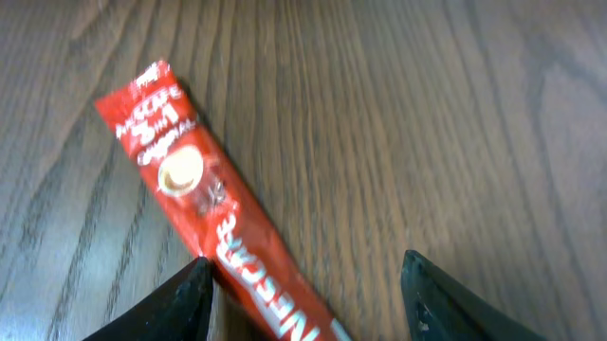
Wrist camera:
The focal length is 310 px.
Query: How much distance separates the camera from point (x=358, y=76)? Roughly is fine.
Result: ~15 cm
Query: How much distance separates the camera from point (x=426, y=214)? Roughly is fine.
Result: ~13 cm
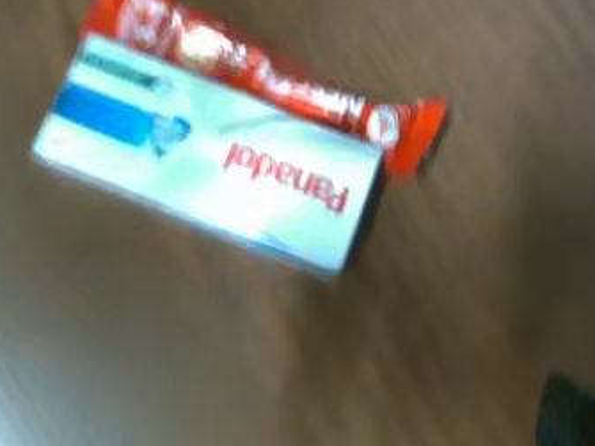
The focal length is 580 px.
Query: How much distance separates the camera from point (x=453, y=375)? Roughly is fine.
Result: ~23 cm
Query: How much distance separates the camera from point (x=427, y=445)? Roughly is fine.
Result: ~22 cm
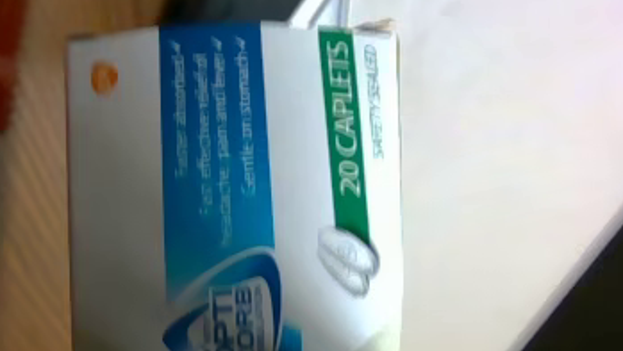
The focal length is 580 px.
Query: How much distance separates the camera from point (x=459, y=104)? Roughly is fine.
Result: ~46 cm
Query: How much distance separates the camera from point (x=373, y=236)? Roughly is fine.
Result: ~8 cm
